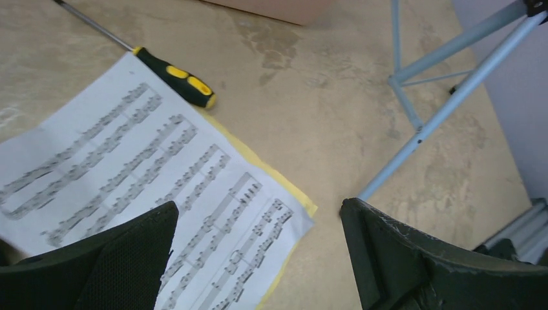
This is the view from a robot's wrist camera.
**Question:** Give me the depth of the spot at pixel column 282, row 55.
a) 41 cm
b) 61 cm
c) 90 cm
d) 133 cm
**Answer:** a

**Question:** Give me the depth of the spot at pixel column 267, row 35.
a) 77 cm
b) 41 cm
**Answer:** b

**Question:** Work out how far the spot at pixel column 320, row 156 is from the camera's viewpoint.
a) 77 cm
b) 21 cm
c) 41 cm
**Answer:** c

